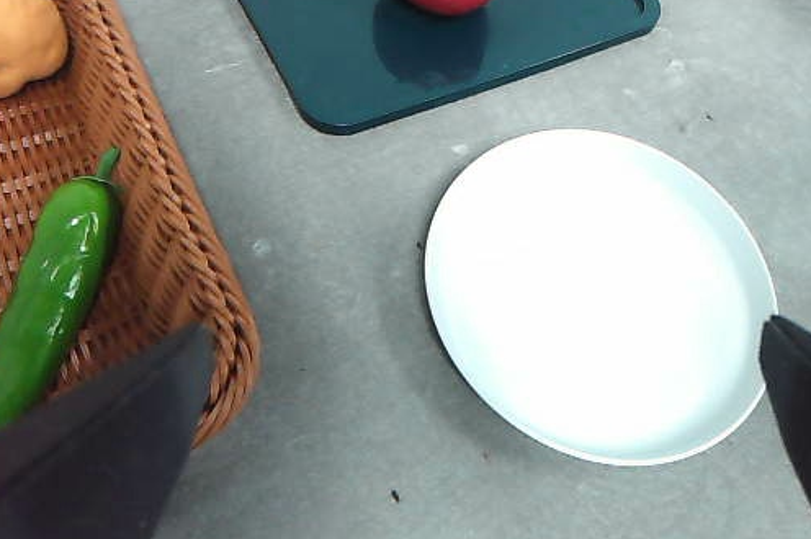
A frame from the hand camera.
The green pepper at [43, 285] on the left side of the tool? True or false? true
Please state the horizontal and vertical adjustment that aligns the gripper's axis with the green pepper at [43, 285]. left by 18.4 cm / down by 8.3 cm
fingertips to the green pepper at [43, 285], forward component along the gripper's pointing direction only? 16.4 cm
